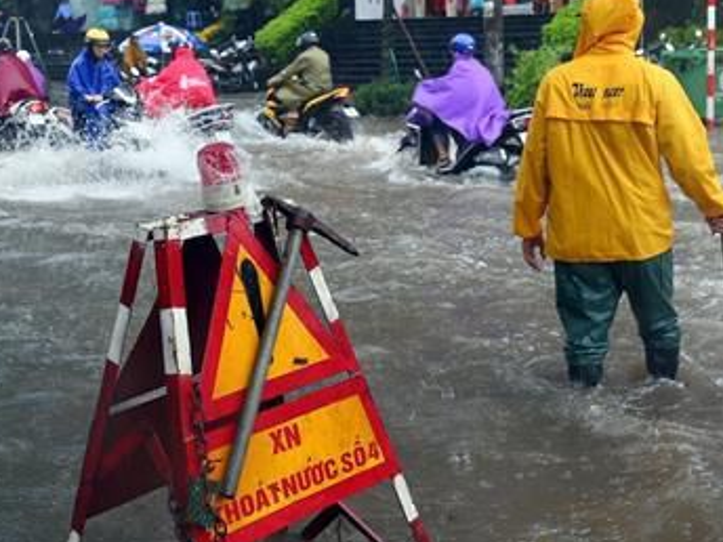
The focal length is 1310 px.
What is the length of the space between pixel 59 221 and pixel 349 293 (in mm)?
3730

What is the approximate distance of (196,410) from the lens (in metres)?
3.22

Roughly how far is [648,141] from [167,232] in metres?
2.57

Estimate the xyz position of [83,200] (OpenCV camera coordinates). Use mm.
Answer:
(-2519, -634, 11665)

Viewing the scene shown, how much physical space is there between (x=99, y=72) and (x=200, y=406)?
10566 millimetres

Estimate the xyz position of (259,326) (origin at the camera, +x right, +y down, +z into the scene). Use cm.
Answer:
(-27, 14, 339)

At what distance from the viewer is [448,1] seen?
26247 mm

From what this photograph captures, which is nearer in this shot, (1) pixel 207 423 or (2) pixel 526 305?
(1) pixel 207 423

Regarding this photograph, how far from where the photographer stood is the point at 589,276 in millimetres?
5344

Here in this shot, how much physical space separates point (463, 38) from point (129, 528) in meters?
8.26

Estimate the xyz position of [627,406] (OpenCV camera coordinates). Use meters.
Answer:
(1.06, 0.54, 5.42)

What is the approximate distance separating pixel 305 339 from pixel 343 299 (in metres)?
4.01

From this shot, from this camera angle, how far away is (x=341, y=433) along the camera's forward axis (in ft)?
11.9

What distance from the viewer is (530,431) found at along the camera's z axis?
519 centimetres

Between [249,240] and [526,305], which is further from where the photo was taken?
[526,305]

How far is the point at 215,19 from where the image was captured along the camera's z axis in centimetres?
2932

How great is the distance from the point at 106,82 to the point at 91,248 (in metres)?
4.49

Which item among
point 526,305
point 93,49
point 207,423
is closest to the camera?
point 207,423

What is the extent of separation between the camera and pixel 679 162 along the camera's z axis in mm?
5140

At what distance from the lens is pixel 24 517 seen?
14.5 ft

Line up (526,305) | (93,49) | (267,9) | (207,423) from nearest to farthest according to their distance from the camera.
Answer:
1. (207,423)
2. (526,305)
3. (93,49)
4. (267,9)

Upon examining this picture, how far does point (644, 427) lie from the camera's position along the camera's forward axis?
518 cm
